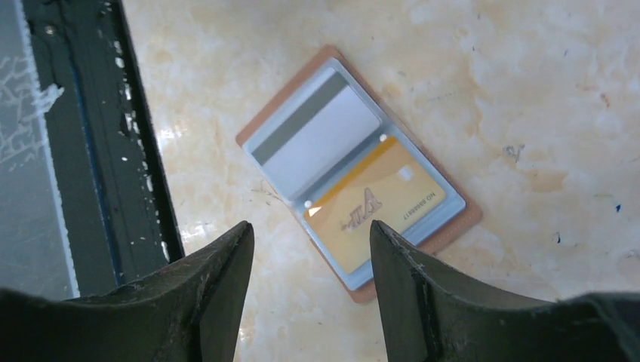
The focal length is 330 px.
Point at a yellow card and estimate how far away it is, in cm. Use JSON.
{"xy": [387, 191], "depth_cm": 21.4}
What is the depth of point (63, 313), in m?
0.04
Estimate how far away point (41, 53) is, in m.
0.35
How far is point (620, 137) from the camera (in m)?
0.18
